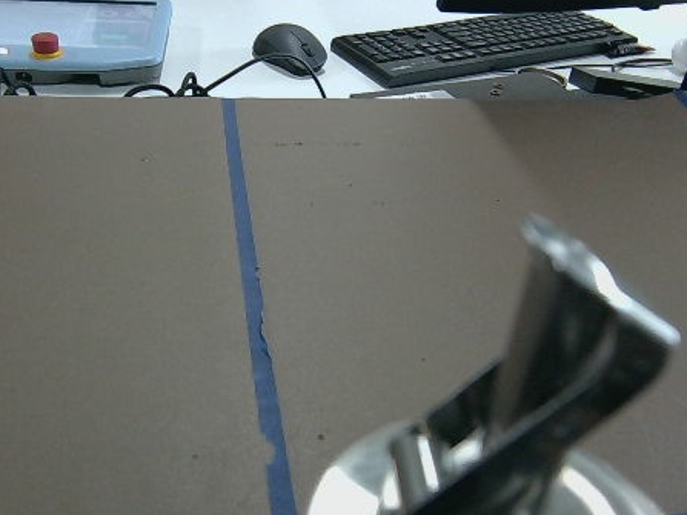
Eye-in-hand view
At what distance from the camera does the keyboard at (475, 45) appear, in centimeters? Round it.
Its depth is about 97 cm.
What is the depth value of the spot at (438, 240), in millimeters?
Somewhere near 444 mm.
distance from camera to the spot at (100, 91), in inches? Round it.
Close to 31 in.
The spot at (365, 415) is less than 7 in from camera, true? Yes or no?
No.
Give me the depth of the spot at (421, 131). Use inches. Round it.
Roughly 22 in.
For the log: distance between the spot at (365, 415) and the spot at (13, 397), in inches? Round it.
About 6 in, straight-line.
